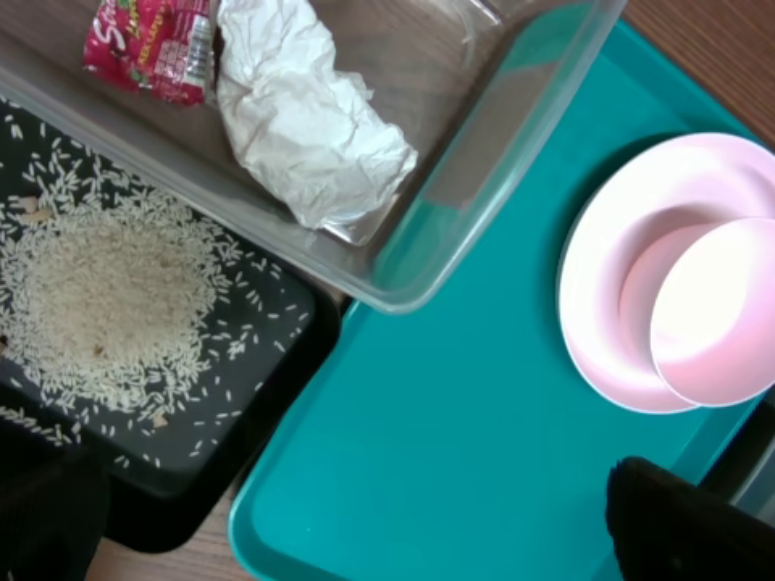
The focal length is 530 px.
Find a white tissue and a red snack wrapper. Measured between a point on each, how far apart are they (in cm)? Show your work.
White tissue: at (331, 158), depth ≈ 25.8 cm
Red snack wrapper: at (149, 41), depth ≈ 25.8 cm
Offset in the image plane ≈ 10.8 cm
Depth offset = 25.8 − 25.8 = 0.0 cm
Straight-line distance = √(offset in the image plane² + depth offset²) = √(10.8² + 0.0²) = 10.8 cm
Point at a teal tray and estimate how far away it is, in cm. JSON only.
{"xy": [449, 443], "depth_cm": 36.2}
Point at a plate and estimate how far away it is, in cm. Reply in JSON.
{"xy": [704, 178], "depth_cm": 33.9}
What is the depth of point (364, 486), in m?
0.358
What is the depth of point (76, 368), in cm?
30.4
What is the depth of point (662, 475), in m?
0.082
